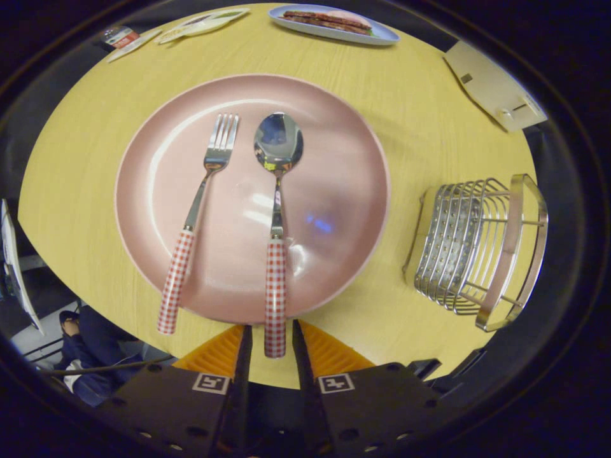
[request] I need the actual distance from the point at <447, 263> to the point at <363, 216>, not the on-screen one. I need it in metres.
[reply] around 0.071m
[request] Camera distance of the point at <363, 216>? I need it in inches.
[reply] around 5.3in
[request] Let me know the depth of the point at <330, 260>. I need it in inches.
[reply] around 5.3in
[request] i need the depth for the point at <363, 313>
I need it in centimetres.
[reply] around 15.0cm
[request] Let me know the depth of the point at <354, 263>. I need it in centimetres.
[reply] around 12.7cm
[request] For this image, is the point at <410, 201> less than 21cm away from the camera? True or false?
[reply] true
